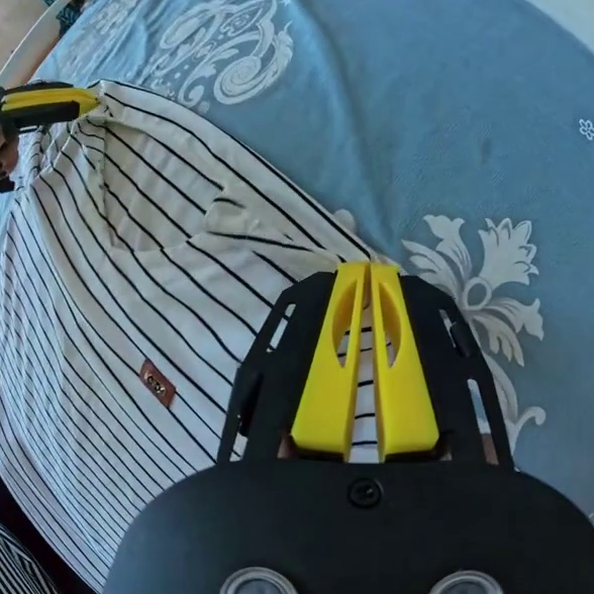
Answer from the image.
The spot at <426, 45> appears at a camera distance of 220 mm.
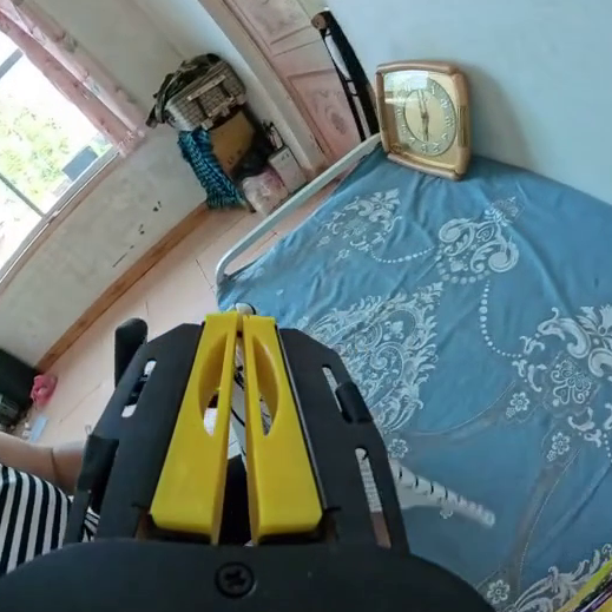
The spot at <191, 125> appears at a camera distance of 2462 mm.
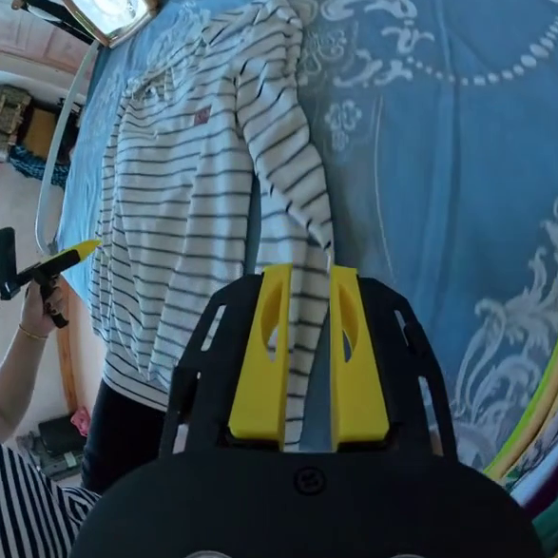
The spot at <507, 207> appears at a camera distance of 181 mm.
